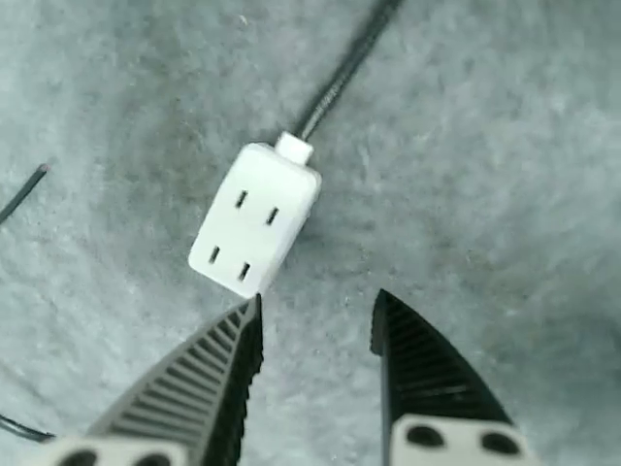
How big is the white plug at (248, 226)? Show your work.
Real span ~ 6.1 cm
Edge pixels: (218, 283), (298, 138)
Span in pixels = sqrt((298 - 218)**2 + (283 - 138)**2) = 166 px
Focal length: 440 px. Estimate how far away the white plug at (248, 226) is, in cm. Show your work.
Depth = focal length * real span / span in pixels = 440 * 6.1 / 166 = 16.2 cm
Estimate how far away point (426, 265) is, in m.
0.16
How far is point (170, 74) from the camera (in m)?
0.17
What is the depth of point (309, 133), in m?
0.16
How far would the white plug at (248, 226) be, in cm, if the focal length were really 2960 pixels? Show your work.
Depth = focal length * real span / span in pixels = 2960 * 6.1 / 166 = 108.8 cm
